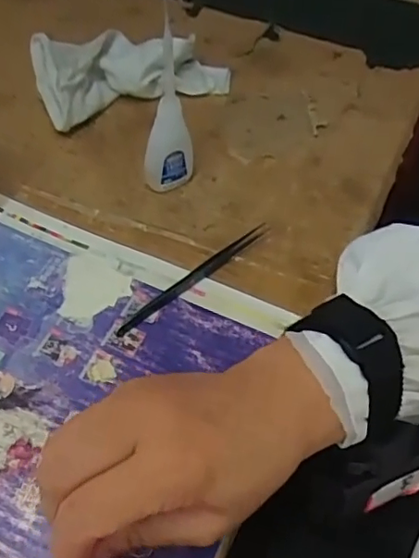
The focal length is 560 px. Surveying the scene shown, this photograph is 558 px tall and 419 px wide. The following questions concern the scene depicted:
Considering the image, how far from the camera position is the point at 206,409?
220mm

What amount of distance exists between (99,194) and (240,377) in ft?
0.65

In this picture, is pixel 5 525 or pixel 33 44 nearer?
pixel 5 525

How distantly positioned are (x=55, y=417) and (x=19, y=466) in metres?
0.03

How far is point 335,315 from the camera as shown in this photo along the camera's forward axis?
278 millimetres

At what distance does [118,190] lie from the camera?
402 mm

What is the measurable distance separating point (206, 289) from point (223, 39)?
0.943 ft

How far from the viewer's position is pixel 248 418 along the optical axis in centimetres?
22.5

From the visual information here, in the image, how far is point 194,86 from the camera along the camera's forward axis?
0.48m

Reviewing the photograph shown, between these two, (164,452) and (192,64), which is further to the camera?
(192,64)

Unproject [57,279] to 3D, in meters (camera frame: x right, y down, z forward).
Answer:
(-0.096, 0.000, 0.347)

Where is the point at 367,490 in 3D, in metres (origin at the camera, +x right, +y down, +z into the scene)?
(0.076, 0.102, 0.269)

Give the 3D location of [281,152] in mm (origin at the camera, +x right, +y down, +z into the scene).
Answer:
(53, -94, 441)

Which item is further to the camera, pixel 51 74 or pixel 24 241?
pixel 51 74

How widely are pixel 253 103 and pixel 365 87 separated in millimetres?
99

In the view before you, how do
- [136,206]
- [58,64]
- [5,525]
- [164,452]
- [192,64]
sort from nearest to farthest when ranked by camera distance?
1. [164,452]
2. [5,525]
3. [136,206]
4. [58,64]
5. [192,64]

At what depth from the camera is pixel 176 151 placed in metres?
0.39

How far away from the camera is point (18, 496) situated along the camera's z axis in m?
0.26

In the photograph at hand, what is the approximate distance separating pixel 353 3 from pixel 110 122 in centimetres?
31.8

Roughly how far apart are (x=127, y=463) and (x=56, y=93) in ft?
1.01

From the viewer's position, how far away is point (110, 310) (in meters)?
0.34

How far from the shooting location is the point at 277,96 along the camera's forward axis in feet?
1.59

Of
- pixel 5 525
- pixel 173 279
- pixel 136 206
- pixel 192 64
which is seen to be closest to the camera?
pixel 5 525
